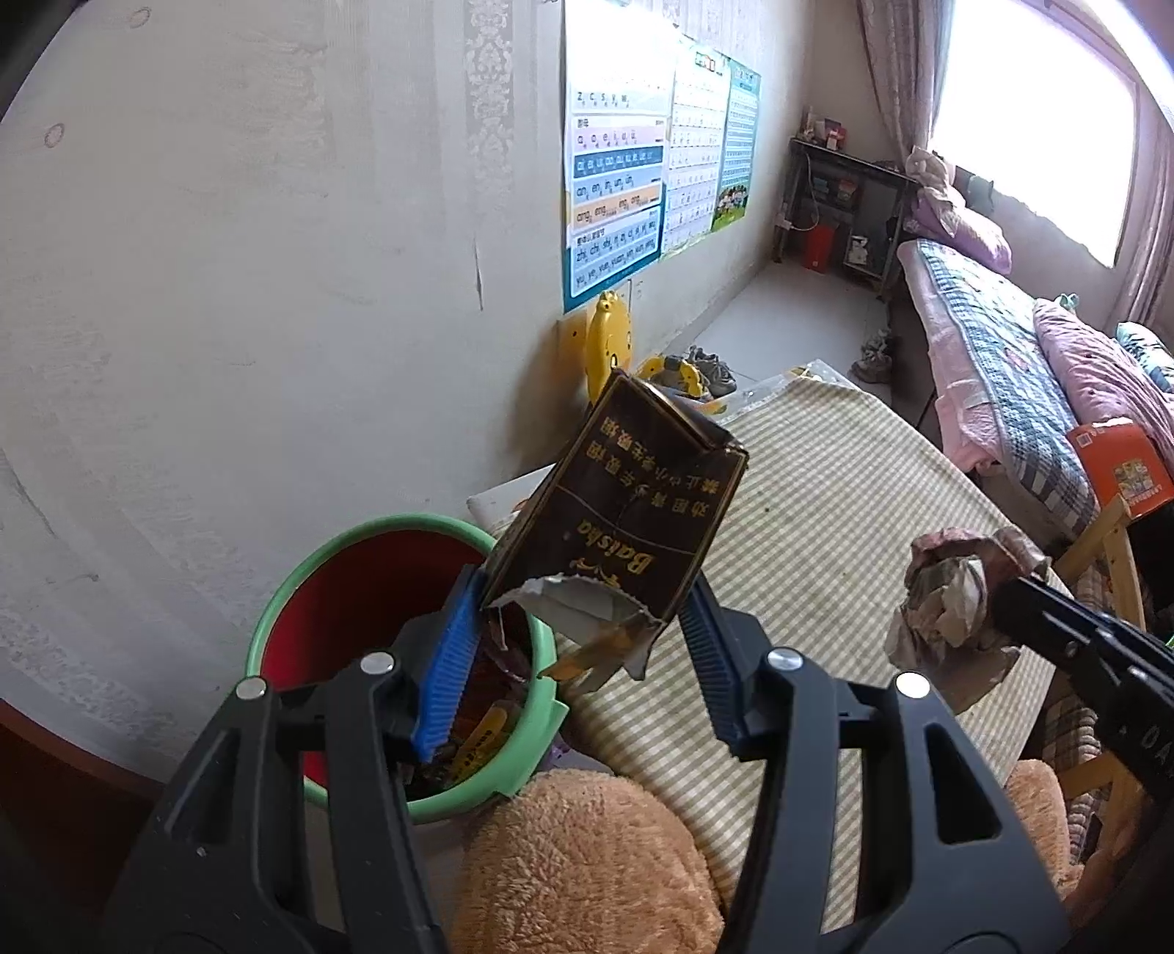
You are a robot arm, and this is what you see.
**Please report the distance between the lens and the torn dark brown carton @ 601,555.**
About 11.2 cm.

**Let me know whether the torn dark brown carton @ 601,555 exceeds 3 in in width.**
No.

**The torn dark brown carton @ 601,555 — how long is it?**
About 7.0 cm.

